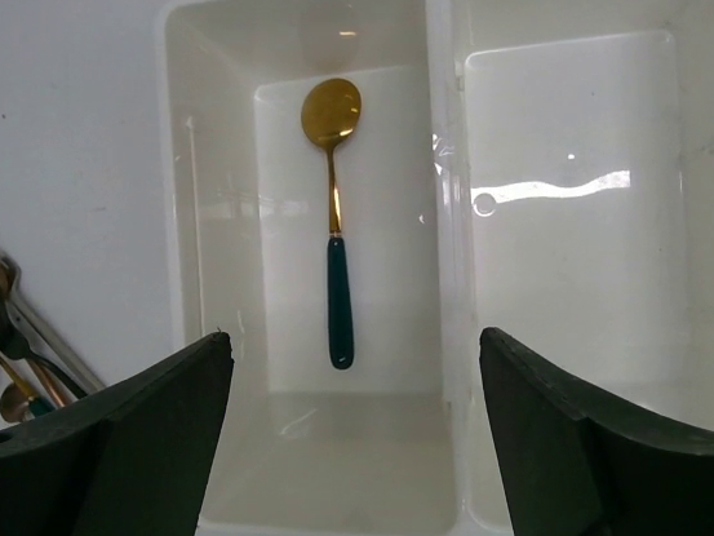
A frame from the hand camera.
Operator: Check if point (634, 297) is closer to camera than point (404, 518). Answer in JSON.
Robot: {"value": false}
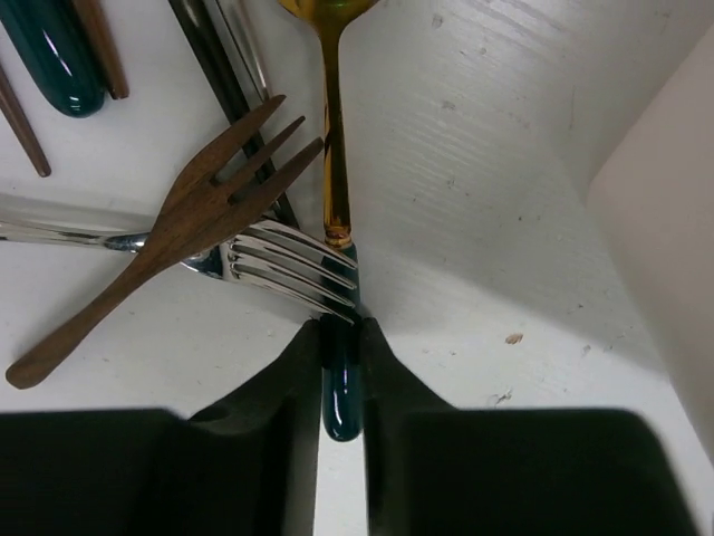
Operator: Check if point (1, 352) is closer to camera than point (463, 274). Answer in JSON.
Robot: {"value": false}
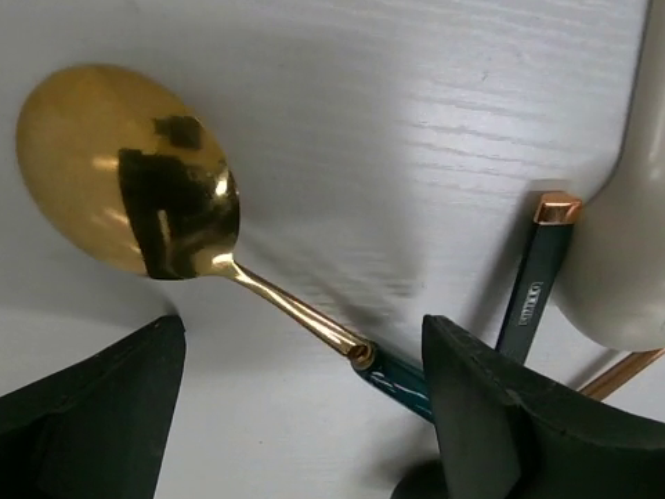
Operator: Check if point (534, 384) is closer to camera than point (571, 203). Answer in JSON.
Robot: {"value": true}
